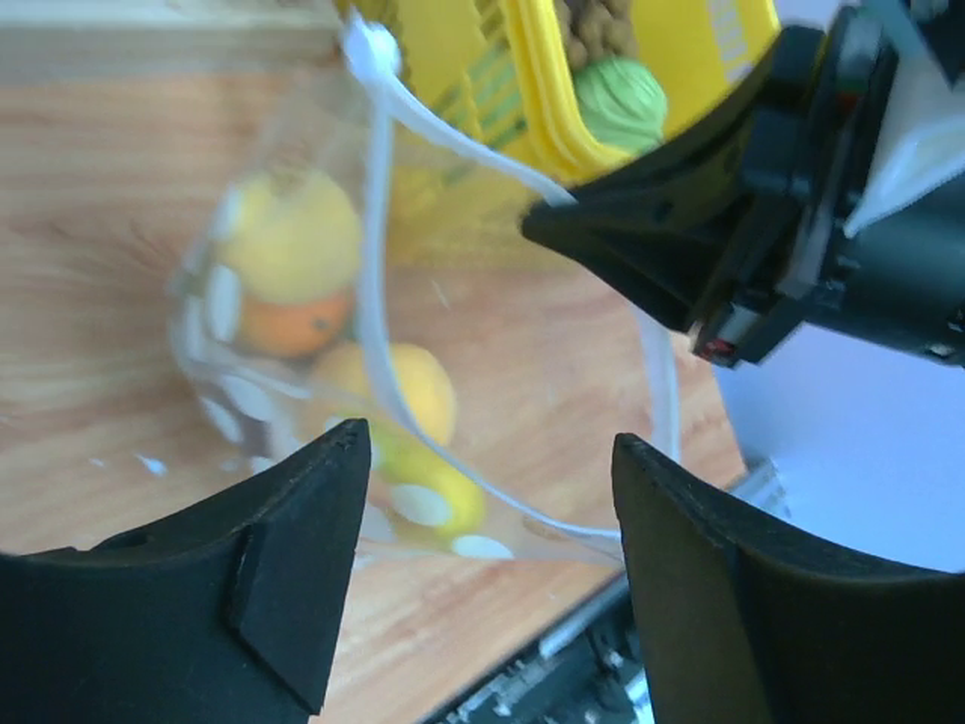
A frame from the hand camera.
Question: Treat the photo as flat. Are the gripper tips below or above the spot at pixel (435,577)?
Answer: above

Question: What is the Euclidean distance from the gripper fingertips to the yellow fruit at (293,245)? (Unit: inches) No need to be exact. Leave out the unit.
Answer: 5

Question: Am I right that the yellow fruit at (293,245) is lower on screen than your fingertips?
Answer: no

